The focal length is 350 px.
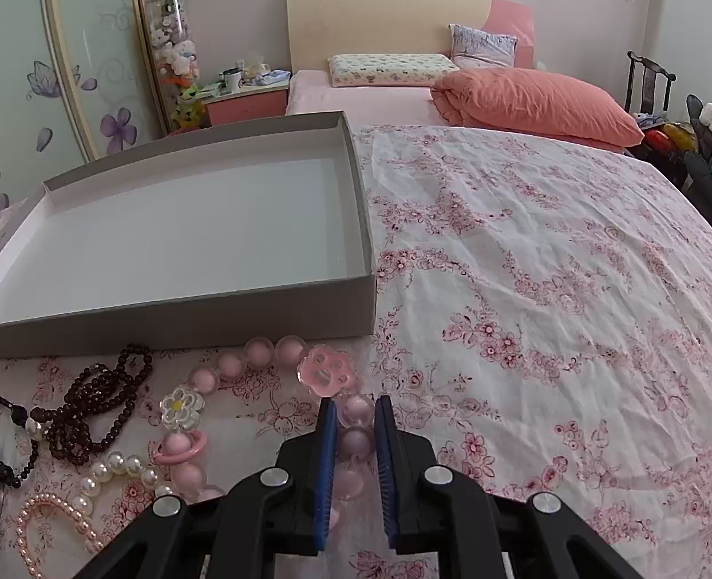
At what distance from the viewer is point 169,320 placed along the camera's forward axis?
0.129 m

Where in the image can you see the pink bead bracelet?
(322,374)

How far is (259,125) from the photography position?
0.270 metres

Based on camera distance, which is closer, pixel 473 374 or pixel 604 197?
pixel 473 374

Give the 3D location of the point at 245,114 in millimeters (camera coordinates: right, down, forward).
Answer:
(-590, -955, 1675)

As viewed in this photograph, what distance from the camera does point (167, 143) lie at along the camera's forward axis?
0.267 m

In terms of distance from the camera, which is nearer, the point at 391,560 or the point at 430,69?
the point at 391,560

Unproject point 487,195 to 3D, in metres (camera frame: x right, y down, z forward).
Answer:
(0.093, -0.068, 0.234)

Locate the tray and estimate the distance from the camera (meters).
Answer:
(173, 324), 0.130 meters

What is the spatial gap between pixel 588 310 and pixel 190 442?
0.196 m

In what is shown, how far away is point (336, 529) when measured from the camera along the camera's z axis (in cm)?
9.6

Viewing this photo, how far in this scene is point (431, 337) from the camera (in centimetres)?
14.9

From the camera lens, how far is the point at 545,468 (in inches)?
4.14

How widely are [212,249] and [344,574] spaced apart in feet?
0.582

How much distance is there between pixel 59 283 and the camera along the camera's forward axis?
7.29 inches

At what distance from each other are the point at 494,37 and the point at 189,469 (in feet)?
7.577

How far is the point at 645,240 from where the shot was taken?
0.677 feet

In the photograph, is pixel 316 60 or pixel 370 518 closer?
pixel 370 518

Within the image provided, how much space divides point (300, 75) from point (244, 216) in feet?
6.089
